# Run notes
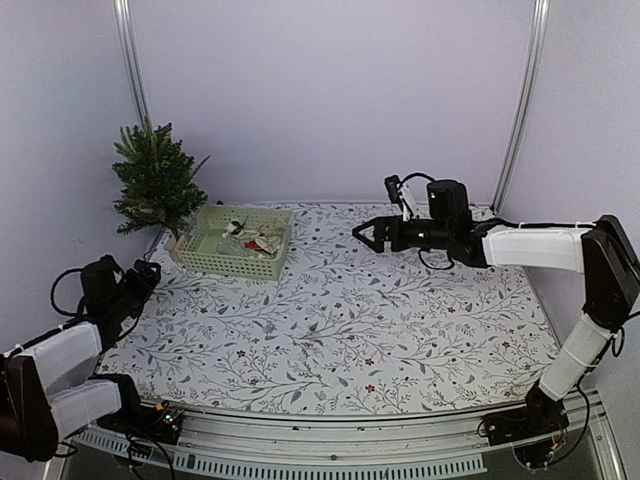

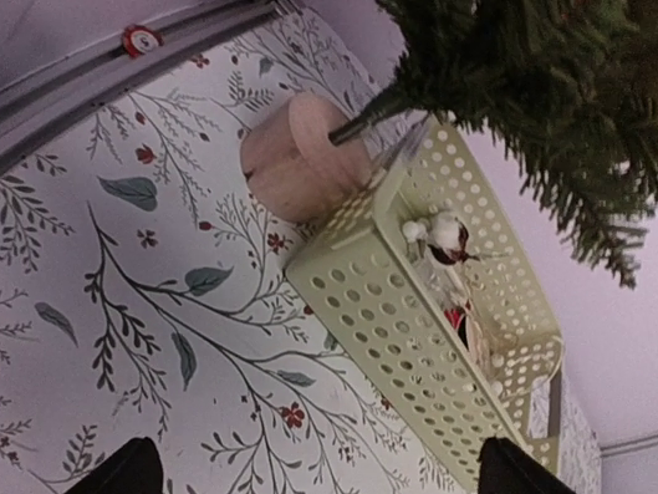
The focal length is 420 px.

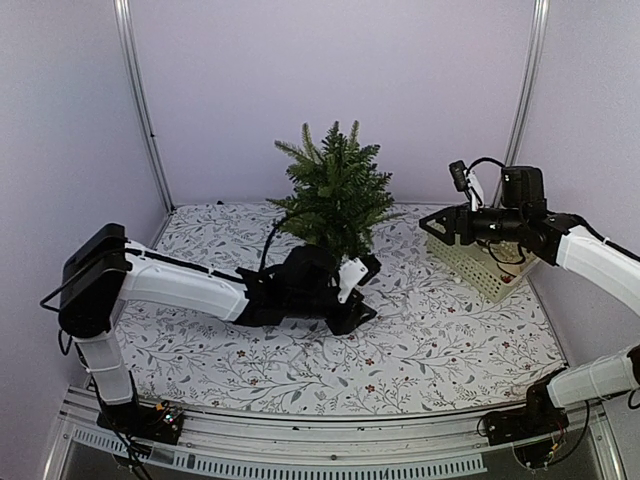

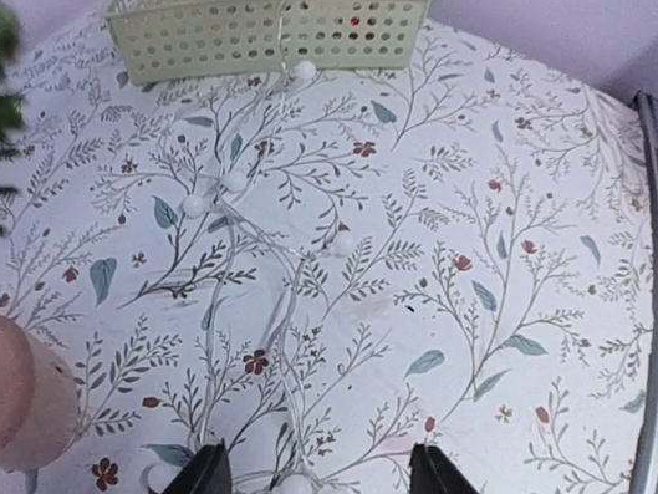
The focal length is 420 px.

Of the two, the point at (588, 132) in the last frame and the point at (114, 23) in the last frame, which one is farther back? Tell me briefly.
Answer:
My answer is the point at (588, 132) in the last frame.
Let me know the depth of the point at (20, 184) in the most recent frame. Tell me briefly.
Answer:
28.2 centimeters or so.
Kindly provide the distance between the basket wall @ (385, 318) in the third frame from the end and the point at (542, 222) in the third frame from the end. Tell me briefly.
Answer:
About 42.8 centimeters apart.
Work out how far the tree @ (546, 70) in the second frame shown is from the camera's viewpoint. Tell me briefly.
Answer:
It's about 13.3 centimeters away.
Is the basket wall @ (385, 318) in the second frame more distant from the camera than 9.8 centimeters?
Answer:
Yes
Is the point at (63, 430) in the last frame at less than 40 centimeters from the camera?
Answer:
Yes
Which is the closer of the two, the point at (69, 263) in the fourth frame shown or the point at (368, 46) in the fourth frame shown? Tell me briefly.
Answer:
The nearer one is the point at (69, 263) in the fourth frame shown.
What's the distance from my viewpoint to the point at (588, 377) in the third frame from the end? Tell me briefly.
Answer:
About 71.6 centimeters.
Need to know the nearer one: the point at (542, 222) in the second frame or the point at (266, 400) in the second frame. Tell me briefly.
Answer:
Should be the point at (266, 400) in the second frame.
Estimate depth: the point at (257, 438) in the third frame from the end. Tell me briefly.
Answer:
Close to 20.4 centimeters.
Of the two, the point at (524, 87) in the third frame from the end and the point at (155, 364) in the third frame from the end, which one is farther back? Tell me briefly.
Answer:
Farther: the point at (155, 364) in the third frame from the end
